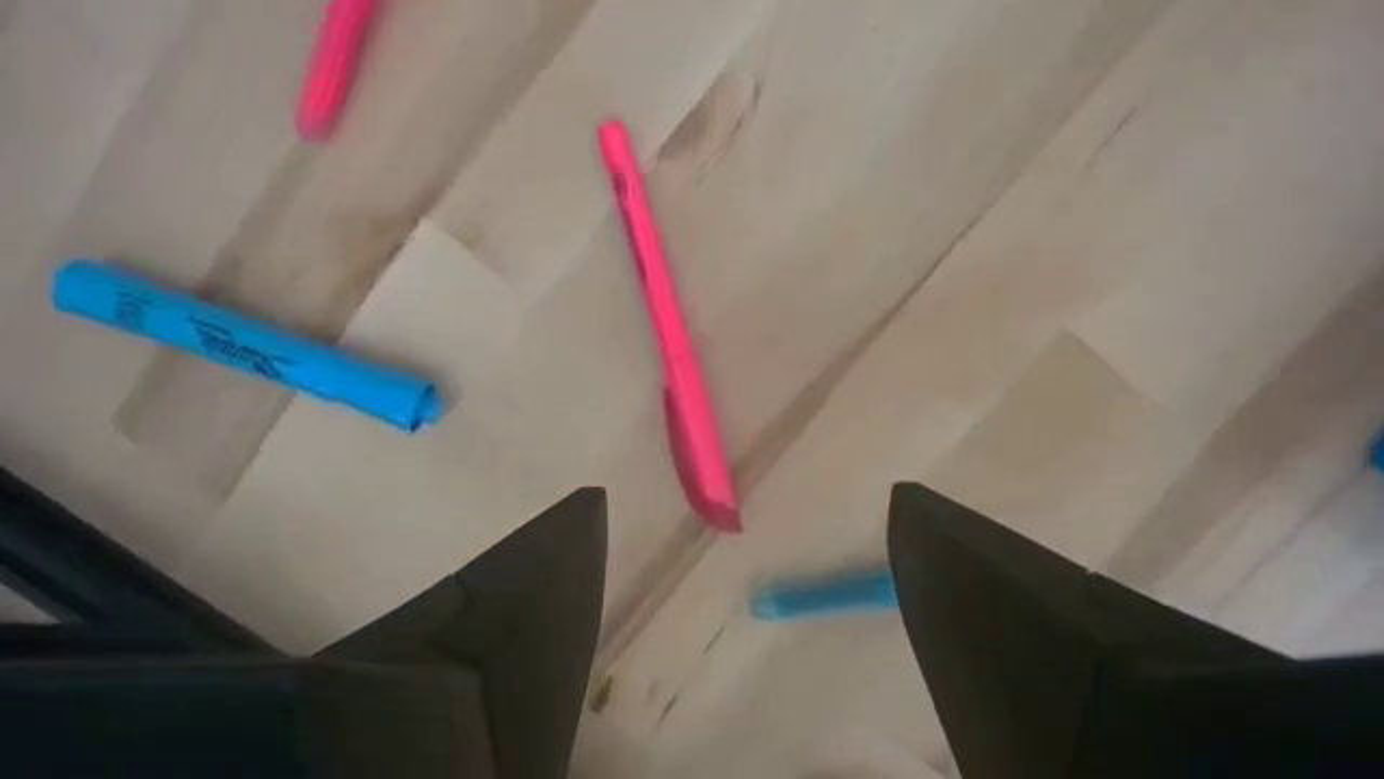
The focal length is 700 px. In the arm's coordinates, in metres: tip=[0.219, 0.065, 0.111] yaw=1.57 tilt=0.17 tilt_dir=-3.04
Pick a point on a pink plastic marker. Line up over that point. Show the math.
Pink plastic marker: at (695, 440)
Spot straight below the gripper: (723, 378)
Offset right in the picture ~ -0.009 m
Offset up in the picture ~ -0.019 m
Picture right, in the arm's axes = (cos(yaw), sin(yaw)) = (cos(1.57), sin(1.57)) = (0.001, 1.000)
Picture up, in the arm's axes = (-sin(yaw), cos(yaw)) = (-1.000, 0.001)
Move = offset right * picture right + offset up * picture up = -0.009 * (0.001, 1.000) + (-0.019) * (-1.000, 0.001) = (0.019, -0.009) m
New position = tip + move = (0.219, 0.065) + (0.019, -0.009) = (0.238, 0.056) m
Length of the move = sqrt(0.019**2 + (-0.009)**2) = 0.021 m
Already lined up (within 0.02 m)? 0.021 >= 0.02, so no
